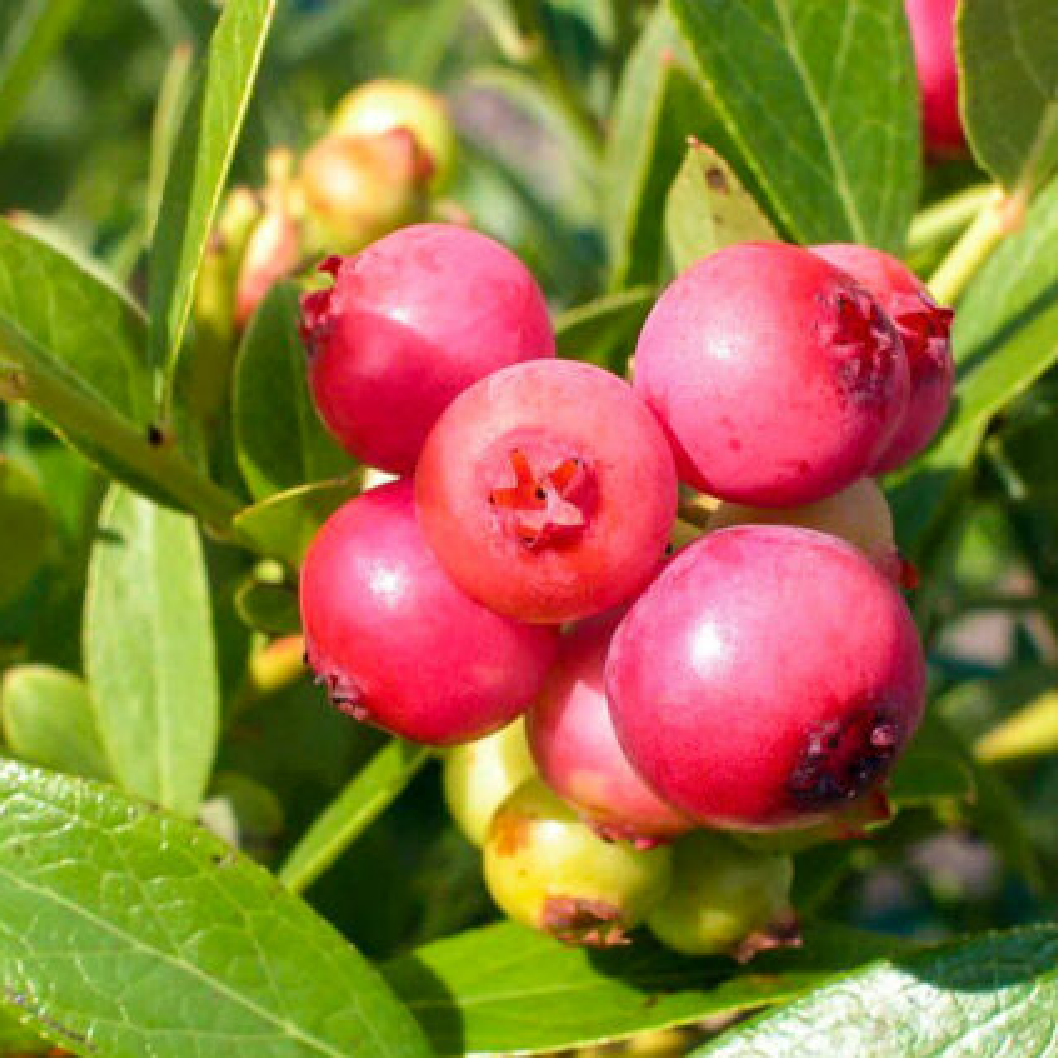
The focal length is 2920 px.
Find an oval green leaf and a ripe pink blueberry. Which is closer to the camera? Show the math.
Oval green leaf: at (594, 989), depth ≈ 14.6 cm
Ripe pink blueberry: at (766, 679), depth ≈ 11.9 cm
Comparison: 11.9 < 14.6
Closer: ripe pink blueberry
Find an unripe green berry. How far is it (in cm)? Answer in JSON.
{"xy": [569, 871], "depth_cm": 13.7}
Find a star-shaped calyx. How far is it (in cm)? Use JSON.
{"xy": [544, 501], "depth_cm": 12.1}
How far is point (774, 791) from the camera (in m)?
0.121
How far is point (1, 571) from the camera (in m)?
0.160
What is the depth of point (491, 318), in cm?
12.9
